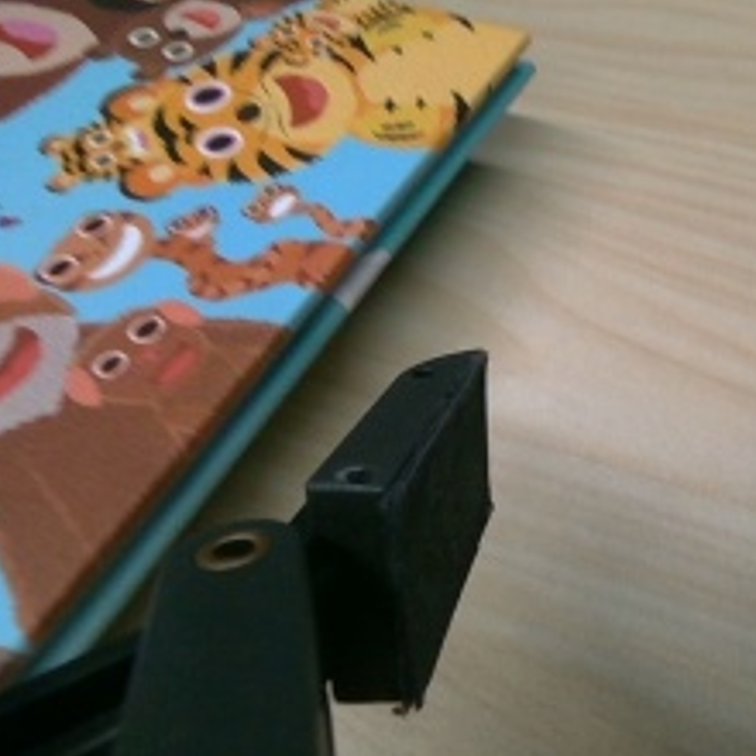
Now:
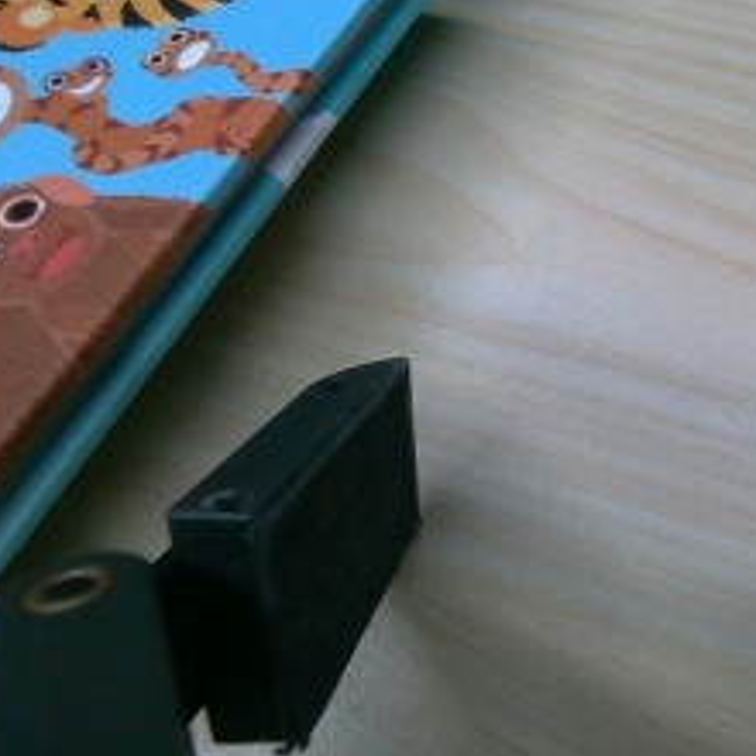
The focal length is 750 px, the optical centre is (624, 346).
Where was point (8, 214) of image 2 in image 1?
[137, 332]
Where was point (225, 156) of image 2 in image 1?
[304, 287]
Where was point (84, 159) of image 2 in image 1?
[195, 288]
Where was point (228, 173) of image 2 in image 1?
[305, 301]
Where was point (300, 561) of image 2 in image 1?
on the gripper
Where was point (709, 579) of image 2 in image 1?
[683, 648]
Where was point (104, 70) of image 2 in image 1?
[213, 217]
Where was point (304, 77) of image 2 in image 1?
[367, 224]
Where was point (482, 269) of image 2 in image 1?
[502, 378]
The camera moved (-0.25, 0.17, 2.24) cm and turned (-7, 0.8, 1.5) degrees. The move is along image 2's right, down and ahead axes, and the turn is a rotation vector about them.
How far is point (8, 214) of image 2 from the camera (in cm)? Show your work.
Match in image 1: (137, 332)
Lens distortion: small
Without the rotation = (137, 332) rotated by (7, -0.8, -1.5) degrees = (116, 252)
Parallax in x = 116 - 8 = 108 px
Pixels from centre = 116 - 624 = -508 px
Depth = (focal length * move right - pixels from centre * move ahead) / parallax = (750 * (-0.25) - (-508) * 2.24) / 108 = (-187.5 - (-1137.92)) / 108 = 950.42 / 108 = 8.8 cm
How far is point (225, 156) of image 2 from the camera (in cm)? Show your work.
Match in image 1: (304, 287)
Lens distortion: small
Without the rotation = (304, 287) rotated by (7, -0.8, -1.5) degrees = (283, 202)
Parallax in x = 283 - 225 = 58 px
Pixels from centre = 283 - 624 = -341 px
Depth = (focal length * move right - pixels from centre * move ahead) / parallax = (750 * (-0.25) - (-341) * 2.24) / 58 = (-187.5 - (-763.84)) / 58 = 576.34 / 58 = 9.9 cm
